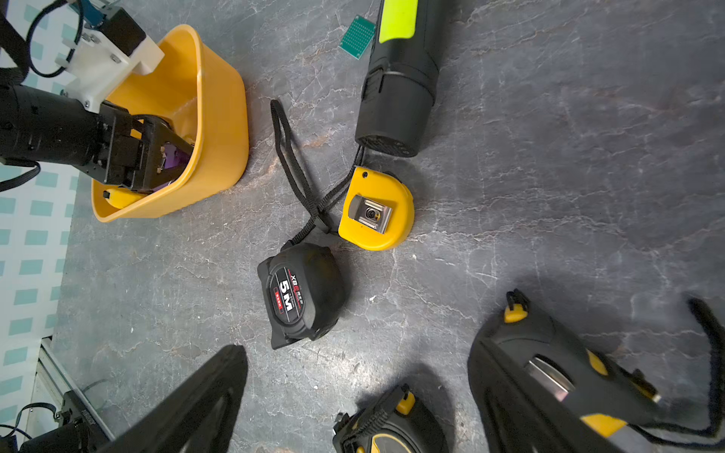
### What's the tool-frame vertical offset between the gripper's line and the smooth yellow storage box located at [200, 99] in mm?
up: 75 mm

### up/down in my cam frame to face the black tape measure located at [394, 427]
down

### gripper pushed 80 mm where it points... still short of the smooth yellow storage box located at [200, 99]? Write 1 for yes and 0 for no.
1

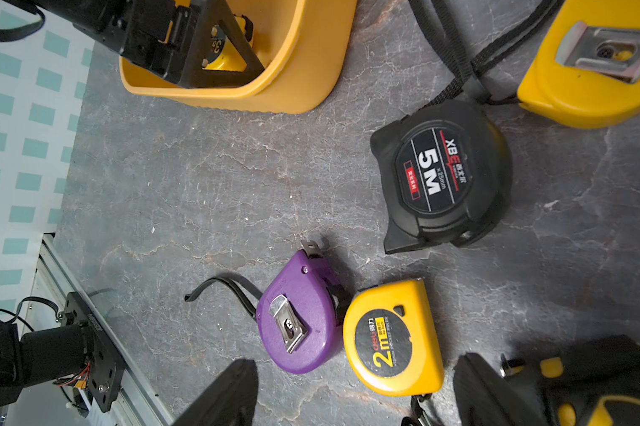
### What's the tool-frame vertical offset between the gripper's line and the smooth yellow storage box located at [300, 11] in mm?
up: 116 mm

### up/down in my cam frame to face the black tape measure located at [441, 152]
up

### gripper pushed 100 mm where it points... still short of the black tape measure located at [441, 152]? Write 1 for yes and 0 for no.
0

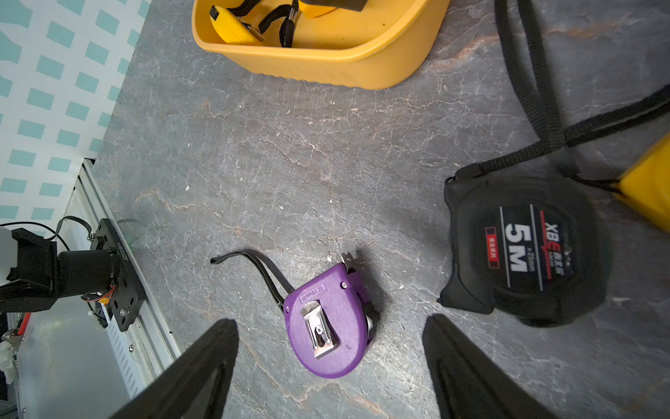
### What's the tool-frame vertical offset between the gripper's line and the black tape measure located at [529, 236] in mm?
up: 24 mm

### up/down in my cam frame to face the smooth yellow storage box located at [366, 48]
up

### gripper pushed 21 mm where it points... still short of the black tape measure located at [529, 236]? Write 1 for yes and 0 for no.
1

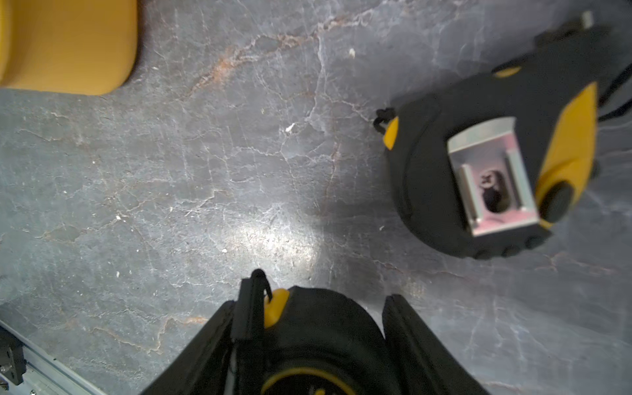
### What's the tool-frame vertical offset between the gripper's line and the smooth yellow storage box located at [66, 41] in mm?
up: 101 mm

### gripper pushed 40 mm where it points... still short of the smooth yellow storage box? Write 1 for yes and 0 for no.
1

